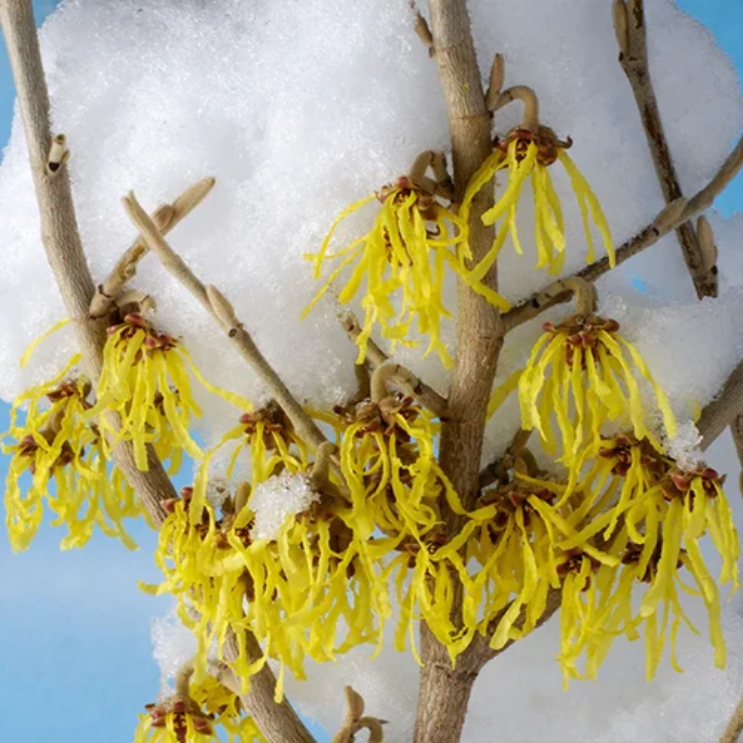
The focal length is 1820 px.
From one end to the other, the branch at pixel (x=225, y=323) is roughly 0.045 metres.
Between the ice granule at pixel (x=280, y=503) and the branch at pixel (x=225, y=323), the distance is 0.027 metres.
